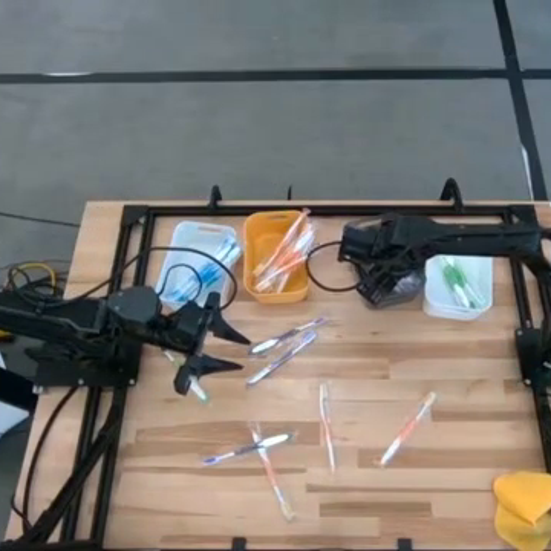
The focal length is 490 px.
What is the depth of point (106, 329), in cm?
80.1
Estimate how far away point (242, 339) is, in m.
0.855
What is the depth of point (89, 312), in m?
0.800
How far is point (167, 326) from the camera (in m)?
0.816
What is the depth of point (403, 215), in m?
0.791
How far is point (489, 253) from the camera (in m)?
0.728
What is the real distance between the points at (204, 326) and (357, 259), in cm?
29.0
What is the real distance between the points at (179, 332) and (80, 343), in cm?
23.4
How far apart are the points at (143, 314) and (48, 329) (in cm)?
24.2
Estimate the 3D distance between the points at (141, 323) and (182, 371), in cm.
10.0
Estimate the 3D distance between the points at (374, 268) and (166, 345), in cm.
42.2
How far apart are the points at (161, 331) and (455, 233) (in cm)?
50.1
